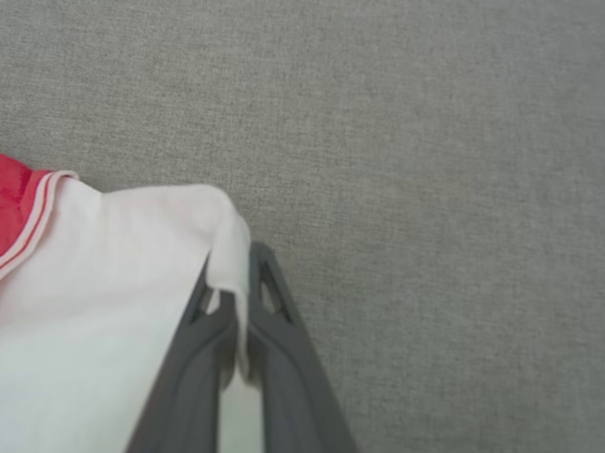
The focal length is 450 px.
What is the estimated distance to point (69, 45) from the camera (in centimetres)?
19.7

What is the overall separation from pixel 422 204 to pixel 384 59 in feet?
0.26

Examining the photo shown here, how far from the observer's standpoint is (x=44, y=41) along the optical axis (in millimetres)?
195

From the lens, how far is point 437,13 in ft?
0.81

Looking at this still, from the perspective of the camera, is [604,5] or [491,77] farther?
[604,5]

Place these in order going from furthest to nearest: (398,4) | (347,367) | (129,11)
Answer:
1. (398,4)
2. (129,11)
3. (347,367)

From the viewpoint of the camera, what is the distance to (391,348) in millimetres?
178

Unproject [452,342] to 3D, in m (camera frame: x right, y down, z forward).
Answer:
(0.058, 0.046, 0.184)

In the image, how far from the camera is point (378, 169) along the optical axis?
0.666 feet

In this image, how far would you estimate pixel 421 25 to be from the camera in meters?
0.24

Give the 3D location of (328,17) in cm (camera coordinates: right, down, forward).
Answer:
(1.3, -10.8, 23.2)

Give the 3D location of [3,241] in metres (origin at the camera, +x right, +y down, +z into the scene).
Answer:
(-0.111, 0.005, 0.149)

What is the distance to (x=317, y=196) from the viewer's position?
19.3 cm

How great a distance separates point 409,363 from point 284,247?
0.07 m

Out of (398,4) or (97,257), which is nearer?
(97,257)

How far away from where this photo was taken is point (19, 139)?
0.18m

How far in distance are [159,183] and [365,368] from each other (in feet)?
0.37

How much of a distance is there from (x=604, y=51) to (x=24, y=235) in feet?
1.00

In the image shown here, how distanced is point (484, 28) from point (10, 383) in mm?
272

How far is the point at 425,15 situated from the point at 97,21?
0.558 feet

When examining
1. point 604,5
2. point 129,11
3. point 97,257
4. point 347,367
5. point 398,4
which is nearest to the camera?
point 97,257

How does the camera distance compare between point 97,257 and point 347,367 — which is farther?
point 347,367

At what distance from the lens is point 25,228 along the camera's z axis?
151mm
